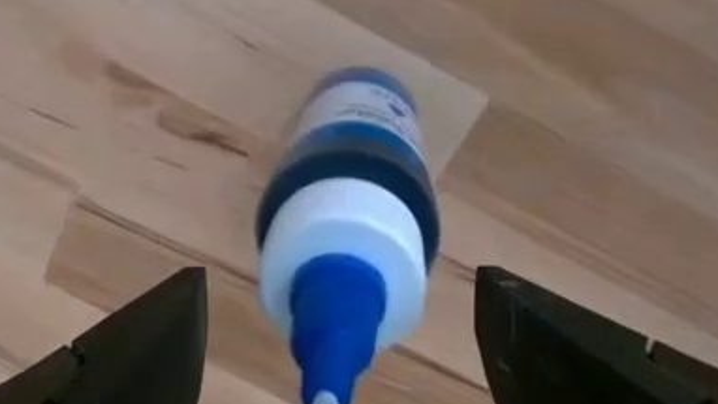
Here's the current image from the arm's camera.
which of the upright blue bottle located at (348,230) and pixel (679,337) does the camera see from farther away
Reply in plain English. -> Of the two, the upright blue bottle located at (348,230) and pixel (679,337), the farther is pixel (679,337).
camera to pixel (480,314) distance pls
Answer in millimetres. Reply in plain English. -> In camera coordinates, pixel (480,314) has a depth of 104 mm.
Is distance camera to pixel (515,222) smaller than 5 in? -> nope
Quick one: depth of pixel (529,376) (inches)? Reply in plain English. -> Pixel (529,376) sits 3.5 in from the camera.
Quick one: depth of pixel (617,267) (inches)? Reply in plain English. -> From where the picture was taken, pixel (617,267) is about 7.7 in away.
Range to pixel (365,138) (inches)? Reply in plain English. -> The camera is separated from pixel (365,138) by 4.6 in.
